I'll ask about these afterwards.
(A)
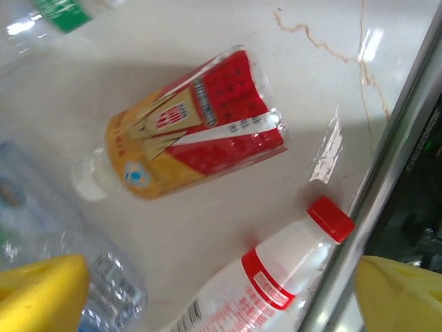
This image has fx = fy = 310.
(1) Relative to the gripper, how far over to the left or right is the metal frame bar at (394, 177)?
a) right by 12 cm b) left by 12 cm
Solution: a
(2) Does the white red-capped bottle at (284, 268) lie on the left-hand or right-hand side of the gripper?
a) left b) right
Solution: b
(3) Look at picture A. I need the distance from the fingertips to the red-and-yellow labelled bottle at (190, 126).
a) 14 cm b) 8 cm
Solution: b
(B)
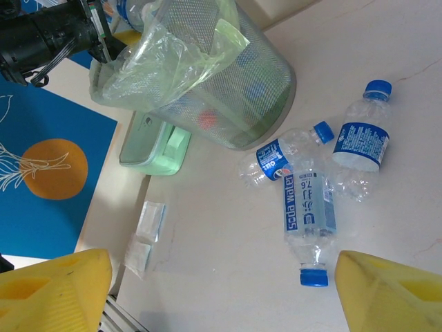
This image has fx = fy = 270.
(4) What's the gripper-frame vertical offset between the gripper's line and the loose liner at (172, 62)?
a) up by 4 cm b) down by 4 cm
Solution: a
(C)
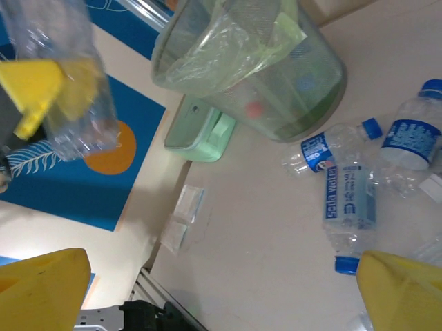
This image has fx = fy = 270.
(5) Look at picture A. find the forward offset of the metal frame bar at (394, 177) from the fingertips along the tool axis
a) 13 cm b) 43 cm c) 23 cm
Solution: a
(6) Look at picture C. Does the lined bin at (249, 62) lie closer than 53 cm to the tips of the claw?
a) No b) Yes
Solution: b
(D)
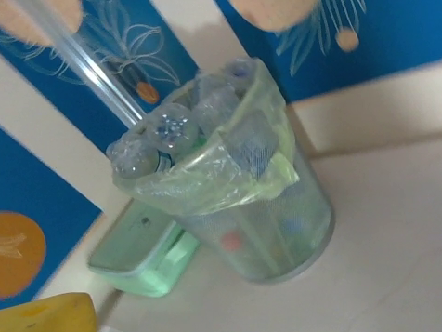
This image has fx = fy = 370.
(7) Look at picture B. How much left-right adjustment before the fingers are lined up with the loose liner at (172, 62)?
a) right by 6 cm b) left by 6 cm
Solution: b
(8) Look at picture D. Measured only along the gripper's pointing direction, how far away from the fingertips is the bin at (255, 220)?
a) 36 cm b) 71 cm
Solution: a
